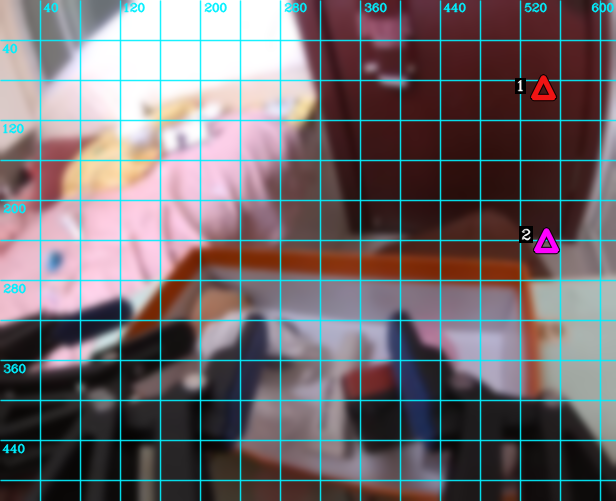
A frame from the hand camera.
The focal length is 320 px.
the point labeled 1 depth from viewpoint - 0.535 metres
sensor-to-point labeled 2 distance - 0.818 metres
